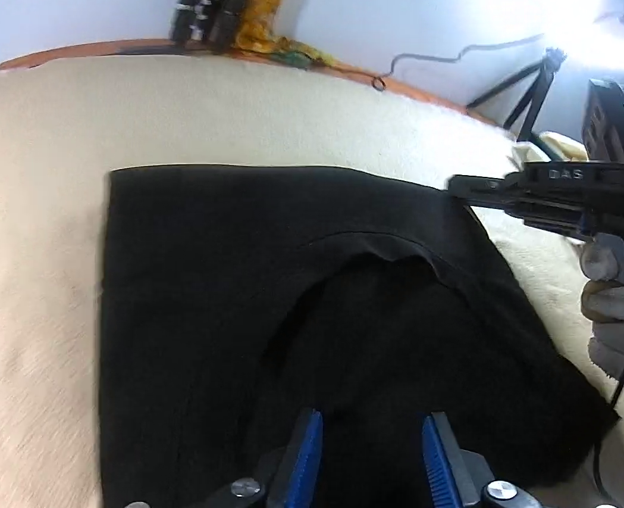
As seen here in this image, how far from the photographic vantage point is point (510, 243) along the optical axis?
282 mm

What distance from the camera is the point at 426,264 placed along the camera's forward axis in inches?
7.78

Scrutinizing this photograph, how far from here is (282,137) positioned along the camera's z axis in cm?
26.9

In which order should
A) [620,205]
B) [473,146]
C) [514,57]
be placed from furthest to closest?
[514,57], [473,146], [620,205]

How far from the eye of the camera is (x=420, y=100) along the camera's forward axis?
465mm

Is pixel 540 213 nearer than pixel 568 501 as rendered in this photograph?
No

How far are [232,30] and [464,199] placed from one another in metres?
0.315

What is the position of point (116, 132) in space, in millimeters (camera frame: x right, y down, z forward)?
(-136, -89, 220)

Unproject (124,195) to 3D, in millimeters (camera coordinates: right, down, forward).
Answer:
(-100, -35, 176)

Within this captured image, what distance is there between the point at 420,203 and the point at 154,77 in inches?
10.18

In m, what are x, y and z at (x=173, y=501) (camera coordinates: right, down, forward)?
(-0.050, 0.079, 0.096)

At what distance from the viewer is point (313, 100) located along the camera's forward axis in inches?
13.16

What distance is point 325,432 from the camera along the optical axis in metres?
0.128

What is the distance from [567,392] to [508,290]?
0.256ft

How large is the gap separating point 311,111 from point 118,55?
222 mm

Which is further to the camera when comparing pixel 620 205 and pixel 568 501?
pixel 620 205

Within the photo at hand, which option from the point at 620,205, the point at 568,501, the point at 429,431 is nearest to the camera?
the point at 429,431

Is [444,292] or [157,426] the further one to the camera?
[444,292]

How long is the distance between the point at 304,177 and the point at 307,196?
0.67 inches

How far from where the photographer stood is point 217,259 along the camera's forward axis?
166 millimetres

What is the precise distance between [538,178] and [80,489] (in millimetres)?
268

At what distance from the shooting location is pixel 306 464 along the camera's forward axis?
0.275ft

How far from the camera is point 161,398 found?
12.0 centimetres
